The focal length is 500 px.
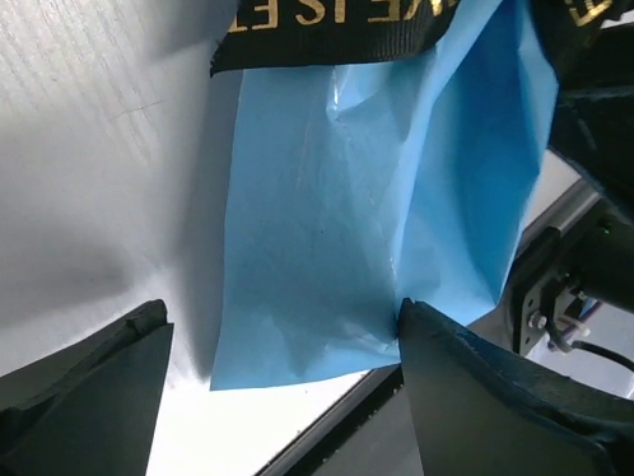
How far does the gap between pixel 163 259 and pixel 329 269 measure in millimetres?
54

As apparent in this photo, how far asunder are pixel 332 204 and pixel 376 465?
22.3 centimetres

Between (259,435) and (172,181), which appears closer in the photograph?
(172,181)

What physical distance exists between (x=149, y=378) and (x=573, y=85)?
153 millimetres

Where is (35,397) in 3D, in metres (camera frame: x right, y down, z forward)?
(-0.044, 0.025, 0.074)

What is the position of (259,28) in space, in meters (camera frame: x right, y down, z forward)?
(-0.013, -0.046, 0.111)

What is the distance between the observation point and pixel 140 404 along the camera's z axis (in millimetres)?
121

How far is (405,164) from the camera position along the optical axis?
5.11 inches

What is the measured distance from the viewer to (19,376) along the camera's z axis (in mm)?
85

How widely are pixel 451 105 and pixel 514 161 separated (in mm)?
26

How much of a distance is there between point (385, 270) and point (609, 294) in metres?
0.302

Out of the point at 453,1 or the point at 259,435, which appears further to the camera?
the point at 259,435

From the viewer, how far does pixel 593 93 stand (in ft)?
0.515

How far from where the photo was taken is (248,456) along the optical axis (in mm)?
220

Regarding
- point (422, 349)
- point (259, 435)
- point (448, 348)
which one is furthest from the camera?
point (259, 435)

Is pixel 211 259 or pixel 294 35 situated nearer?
pixel 294 35

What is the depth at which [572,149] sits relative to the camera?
0.173m

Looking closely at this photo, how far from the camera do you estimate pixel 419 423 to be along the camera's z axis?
0.132 meters

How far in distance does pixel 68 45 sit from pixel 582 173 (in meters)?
0.163

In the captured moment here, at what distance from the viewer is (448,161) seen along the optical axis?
0.160 m

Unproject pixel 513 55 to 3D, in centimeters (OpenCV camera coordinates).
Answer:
(5.5, -5.2, 14.5)

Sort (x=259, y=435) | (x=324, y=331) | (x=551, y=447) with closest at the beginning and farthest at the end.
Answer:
(x=551, y=447) < (x=324, y=331) < (x=259, y=435)

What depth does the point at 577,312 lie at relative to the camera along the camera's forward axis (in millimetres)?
403
